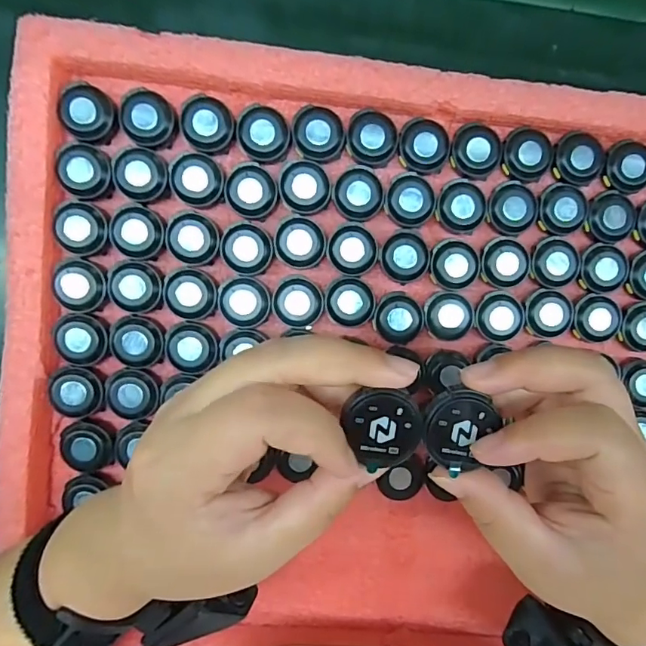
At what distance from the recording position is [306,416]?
153mm

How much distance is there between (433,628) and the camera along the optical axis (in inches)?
11.92

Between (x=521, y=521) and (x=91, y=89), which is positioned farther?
(x=91, y=89)

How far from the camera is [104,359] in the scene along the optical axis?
0.991ft

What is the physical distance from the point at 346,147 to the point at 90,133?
0.140 metres

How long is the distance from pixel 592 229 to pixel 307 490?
0.228 metres

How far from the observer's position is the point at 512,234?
0.286 m

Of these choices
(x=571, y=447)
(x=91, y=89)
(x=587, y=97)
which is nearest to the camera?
(x=571, y=447)

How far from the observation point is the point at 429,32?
0.313 m

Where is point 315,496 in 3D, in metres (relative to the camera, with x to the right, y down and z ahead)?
(-0.002, 0.062, 0.173)

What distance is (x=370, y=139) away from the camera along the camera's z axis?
0.918 ft

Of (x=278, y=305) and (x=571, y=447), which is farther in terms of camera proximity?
(x=278, y=305)

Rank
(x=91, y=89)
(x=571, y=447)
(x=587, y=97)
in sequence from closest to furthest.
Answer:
(x=571, y=447) → (x=587, y=97) → (x=91, y=89)

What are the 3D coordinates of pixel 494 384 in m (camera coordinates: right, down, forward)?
(0.062, 0.022, 0.167)

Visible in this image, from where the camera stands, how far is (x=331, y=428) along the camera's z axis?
0.158m

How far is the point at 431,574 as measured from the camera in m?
0.297

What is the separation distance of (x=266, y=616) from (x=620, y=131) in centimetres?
36.6

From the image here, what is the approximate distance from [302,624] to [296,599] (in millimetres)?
16

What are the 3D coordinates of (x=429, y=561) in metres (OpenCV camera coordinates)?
(0.069, 0.152, 0.297)

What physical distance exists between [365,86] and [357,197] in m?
0.059

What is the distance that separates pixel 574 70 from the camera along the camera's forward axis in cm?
30.7

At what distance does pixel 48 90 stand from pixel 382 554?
12.78 inches

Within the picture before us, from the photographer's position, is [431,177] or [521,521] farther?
[431,177]
